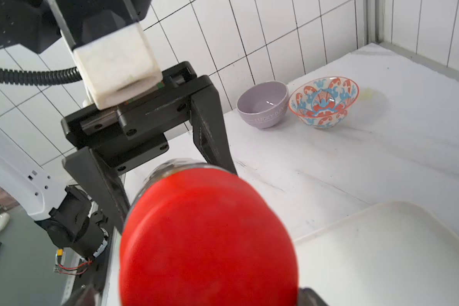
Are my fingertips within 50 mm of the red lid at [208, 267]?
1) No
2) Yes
2
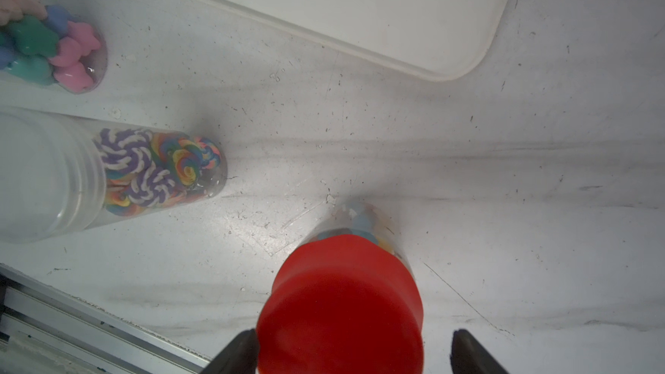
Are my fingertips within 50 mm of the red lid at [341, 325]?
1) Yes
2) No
1
